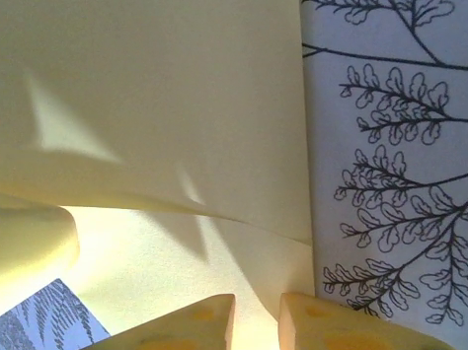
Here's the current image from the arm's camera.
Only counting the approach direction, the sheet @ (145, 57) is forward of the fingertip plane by three centimetres.
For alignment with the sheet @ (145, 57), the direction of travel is left.
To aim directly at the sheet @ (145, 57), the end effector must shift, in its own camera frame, up.
